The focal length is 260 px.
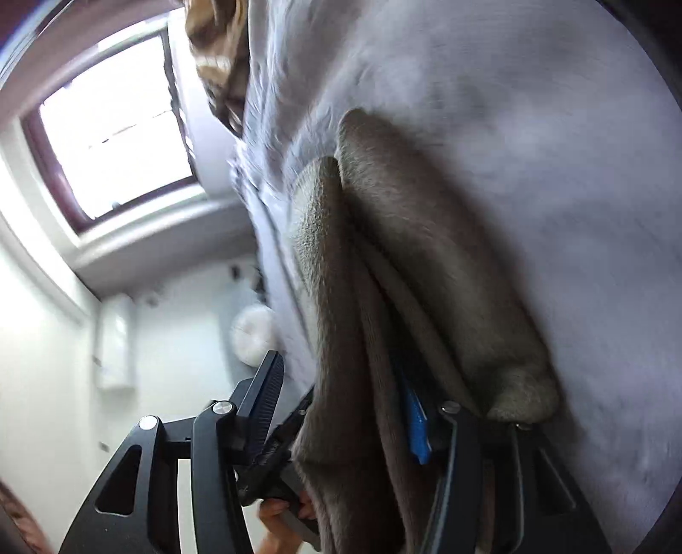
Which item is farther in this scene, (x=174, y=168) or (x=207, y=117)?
(x=174, y=168)

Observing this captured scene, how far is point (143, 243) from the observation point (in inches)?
66.60

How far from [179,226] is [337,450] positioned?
213.1 centimetres

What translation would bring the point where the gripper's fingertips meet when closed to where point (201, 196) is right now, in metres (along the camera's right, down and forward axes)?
(-1.040, -0.775, 1.669)

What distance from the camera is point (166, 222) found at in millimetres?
1704

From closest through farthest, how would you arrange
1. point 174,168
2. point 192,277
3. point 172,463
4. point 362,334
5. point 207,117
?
1. point 172,463
2. point 362,334
3. point 207,117
4. point 174,168
5. point 192,277

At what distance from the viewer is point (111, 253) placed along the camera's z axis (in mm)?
1565

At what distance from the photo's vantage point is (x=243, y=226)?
6.794ft

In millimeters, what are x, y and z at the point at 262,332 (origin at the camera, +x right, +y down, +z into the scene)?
(-410, 249, 1482)

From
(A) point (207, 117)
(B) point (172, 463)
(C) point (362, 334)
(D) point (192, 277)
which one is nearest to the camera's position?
(B) point (172, 463)

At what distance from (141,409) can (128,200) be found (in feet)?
5.603

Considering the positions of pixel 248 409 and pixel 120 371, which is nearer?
pixel 248 409

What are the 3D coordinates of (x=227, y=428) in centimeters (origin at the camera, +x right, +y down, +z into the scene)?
(-3.1, 4.1, 6.6)

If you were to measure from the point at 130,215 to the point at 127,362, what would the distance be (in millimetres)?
1226

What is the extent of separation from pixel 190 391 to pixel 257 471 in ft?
6.017

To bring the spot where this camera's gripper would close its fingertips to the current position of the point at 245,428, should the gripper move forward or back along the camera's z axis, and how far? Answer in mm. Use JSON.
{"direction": "back", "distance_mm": 62}

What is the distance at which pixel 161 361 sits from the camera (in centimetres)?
176.4

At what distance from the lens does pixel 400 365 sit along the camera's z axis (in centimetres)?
9.2

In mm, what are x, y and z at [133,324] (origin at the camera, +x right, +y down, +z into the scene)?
(-1827, 320, 1873)

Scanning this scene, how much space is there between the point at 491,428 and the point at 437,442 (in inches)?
0.76

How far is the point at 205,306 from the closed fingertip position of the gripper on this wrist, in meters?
2.251

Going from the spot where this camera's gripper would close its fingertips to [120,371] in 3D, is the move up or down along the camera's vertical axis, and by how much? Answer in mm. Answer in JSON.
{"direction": "down", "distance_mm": 640}

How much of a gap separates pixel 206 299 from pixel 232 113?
1.944 metres

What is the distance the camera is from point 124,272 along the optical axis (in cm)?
178.8

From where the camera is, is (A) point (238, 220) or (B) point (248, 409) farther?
(A) point (238, 220)

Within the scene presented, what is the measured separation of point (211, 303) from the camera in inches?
82.91

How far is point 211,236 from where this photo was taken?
201.4 centimetres
